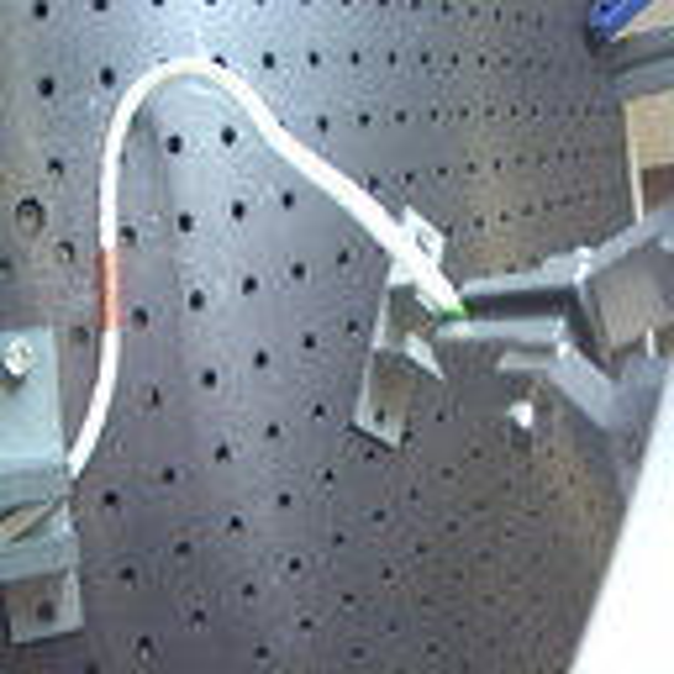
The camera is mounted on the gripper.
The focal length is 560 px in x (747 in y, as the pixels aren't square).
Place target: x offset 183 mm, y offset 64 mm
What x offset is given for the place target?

The x offset for the place target is 183 mm.

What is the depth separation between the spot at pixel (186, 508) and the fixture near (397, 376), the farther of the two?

2.3 in

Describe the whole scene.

A white cable with a red-orange band arches over a dark metal surface covered in rows of holes. One end sits at a grey bracket on the left, and the other, with a green tip, is at the dark grey gripper jaws on the right. Another light grey bracket is mounted on the surface near the jaws.

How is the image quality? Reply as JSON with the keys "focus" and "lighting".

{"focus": "soft and slightly blurry", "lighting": "bright, with some glare on the metal"}

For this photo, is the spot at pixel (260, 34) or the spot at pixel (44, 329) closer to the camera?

the spot at pixel (44, 329)

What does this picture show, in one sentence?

It shows a bent white cable running between a grey bracket and a gripper over a perforated metal surface.

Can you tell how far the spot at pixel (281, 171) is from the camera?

9.6 in

